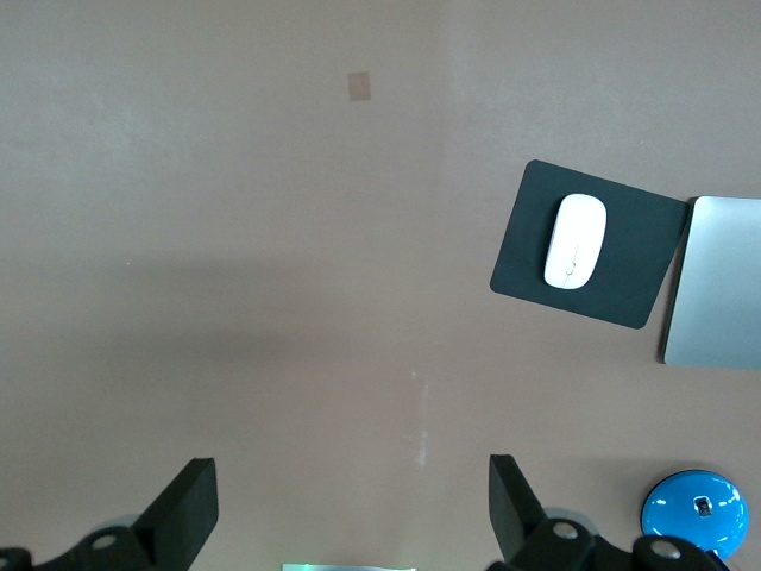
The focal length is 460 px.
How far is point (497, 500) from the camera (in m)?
0.138
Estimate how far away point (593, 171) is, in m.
0.534
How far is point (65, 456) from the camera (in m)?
0.613
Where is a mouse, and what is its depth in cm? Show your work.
Pixel: (583, 214)
Edge pixels: (564, 288), (588, 195)
Apparent size = sqrt((588 - 564)^2 + (288 - 195)^2) = 96 px
True size: about 11.0 cm
Depth = focal length * true size / apparent size = 460 * 11.0 / 96 = 52.7 cm
